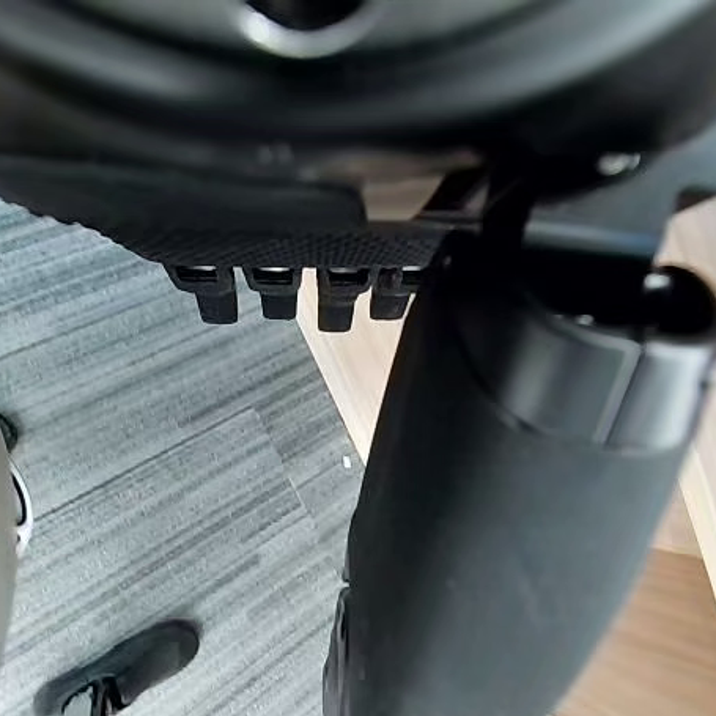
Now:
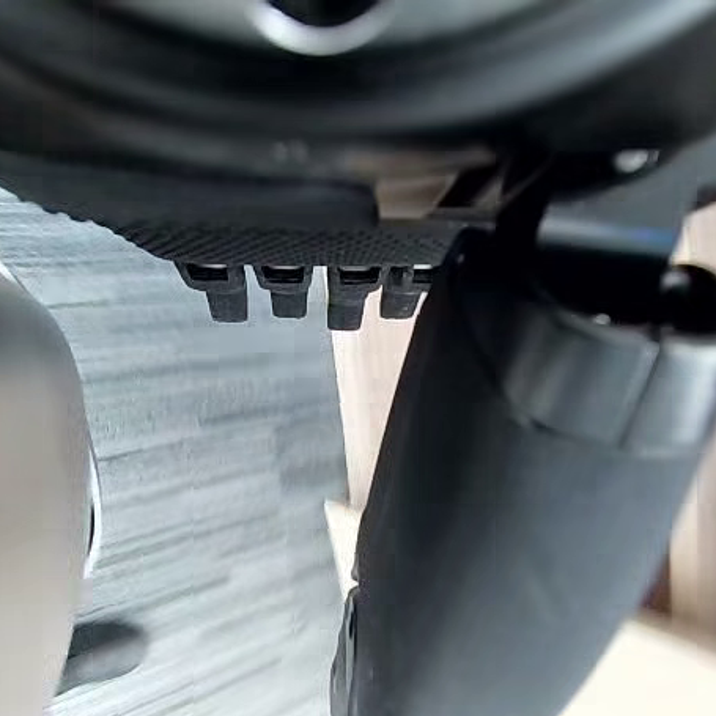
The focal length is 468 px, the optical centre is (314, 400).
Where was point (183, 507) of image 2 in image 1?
[191, 507]
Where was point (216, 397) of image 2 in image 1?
[188, 393]
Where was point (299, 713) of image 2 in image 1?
hidden
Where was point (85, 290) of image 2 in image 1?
[19, 329]
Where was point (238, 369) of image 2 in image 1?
[201, 358]
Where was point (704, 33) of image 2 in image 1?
on the gripper
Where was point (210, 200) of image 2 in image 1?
on the gripper
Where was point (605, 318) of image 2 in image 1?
on the gripper
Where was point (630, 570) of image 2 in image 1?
on the gripper
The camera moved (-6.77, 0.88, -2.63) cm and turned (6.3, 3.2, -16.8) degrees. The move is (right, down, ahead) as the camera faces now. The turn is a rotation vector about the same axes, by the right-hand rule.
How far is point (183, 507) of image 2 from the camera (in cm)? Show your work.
In image 1: (191, 507)
Lens distortion: small
With the camera's turn undone = (191, 507) rotated by (-6.3, -3.2, 16.8) degrees = (124, 518)
Disparity in x = 124 − 183 = -59 px
Pixels from centre = 124 − 314 = -190 px
Depth = (focal length × move right − pixels from centre × move ahead) ÷ disparity = (468 × (-6.77) − (-190) × (-2.63)) ÷ (-59) = (-3168.36 − 499.7) ÷ (-59) = -3668.06 ÷ (-59) = 62.2 cm
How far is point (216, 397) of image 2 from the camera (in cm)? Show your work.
In image 1: (188, 393)
Lens distortion: small
With the camera's turn undone = (188, 393) rotated by (-6.3, -3.2, 16.8) degrees = (160, 403)
Disparity in x = 160 − 216 = -56 px
Pixels from centre = 160 − 314 = -154 px
Depth = (focal length × move right − pixels from centre × move ahead) ÷ disparity = (468 × (-6.77) − (-154) × (-2.63)) ÷ (-56) = (-3168.36 − 405.02) ÷ (-56) = -3573.38 ÷ (-56) = 63.8 cm
